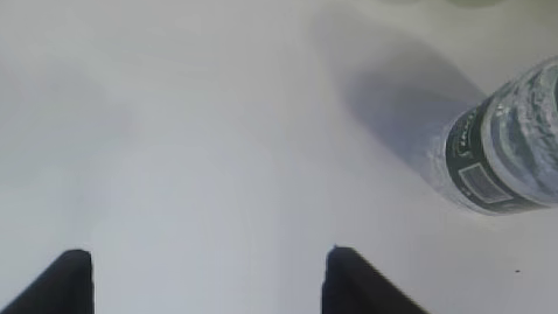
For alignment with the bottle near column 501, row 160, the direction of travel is right.
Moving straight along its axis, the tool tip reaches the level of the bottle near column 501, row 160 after 123 mm.
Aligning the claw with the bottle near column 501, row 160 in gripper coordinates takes 125 mm to the right and 23 mm down.
